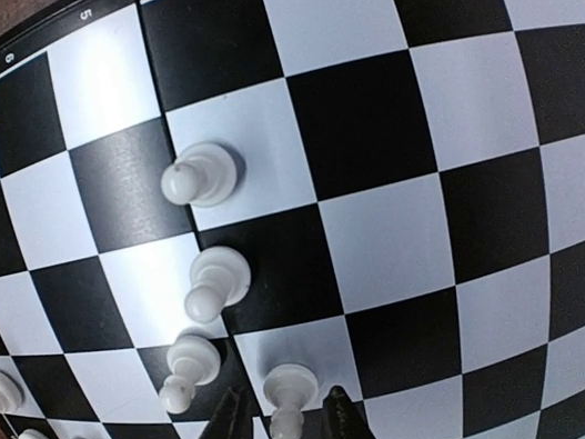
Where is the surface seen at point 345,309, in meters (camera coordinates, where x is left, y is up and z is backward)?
(-0.014, -0.024, -0.099)

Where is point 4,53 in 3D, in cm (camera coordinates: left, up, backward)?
(9.1, 5.1, -8.7)

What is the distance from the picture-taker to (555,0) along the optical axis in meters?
0.08

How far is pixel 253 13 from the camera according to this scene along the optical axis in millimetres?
83

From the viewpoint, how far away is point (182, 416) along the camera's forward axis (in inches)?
4.39

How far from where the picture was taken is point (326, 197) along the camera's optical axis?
9.2 centimetres

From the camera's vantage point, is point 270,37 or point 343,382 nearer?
point 270,37

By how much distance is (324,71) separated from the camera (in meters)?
0.09

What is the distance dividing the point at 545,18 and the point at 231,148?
0.310 ft

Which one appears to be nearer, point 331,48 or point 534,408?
point 331,48

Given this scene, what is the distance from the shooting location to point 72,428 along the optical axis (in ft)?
0.39

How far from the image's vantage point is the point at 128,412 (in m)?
0.11

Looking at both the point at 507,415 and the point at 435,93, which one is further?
the point at 507,415

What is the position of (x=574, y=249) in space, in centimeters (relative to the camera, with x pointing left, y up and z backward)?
(-8.5, -1.0, -9.2)

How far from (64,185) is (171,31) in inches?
2.09

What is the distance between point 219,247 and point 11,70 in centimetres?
8.7

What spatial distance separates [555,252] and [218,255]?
96mm

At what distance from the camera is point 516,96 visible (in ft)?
0.27

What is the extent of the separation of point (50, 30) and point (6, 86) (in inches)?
0.94

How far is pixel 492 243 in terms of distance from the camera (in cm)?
9.3

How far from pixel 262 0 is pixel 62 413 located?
0.16m
